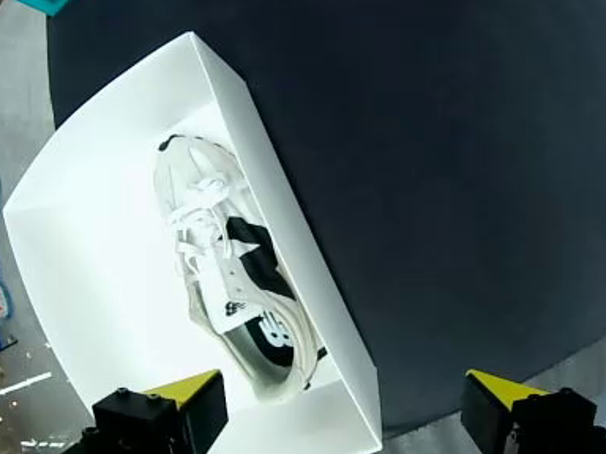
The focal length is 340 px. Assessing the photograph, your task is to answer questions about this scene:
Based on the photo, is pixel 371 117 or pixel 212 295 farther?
pixel 371 117

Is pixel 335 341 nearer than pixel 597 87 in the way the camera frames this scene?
Yes

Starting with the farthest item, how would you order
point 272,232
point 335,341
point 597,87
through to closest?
1. point 597,87
2. point 335,341
3. point 272,232

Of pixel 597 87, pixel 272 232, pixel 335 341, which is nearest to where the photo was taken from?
pixel 272 232

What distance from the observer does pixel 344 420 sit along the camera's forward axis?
29.5 cm

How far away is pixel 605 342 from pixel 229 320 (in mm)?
504

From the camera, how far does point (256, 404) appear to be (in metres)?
0.399

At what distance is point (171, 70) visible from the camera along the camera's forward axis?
25.9 centimetres

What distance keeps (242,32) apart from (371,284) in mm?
338

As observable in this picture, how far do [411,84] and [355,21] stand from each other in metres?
0.101

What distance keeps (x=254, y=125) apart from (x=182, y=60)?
0.322 ft

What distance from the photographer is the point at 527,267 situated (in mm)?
325

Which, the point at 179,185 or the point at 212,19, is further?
the point at 212,19

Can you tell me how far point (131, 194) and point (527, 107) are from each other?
1.629 ft

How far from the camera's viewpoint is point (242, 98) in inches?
12.20

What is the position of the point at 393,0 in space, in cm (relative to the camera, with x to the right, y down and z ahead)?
(9.6, -27.2, 31.9)

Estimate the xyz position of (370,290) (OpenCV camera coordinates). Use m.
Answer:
(0.074, 0.071, 0.359)

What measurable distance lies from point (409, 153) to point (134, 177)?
0.334 m

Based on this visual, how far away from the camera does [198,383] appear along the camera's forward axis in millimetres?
89

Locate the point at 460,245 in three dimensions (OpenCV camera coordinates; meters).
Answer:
(0.172, 0.019, 0.337)

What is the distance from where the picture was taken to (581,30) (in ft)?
0.896

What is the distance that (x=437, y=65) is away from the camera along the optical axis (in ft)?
1.051

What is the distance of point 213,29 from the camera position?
0.358 m
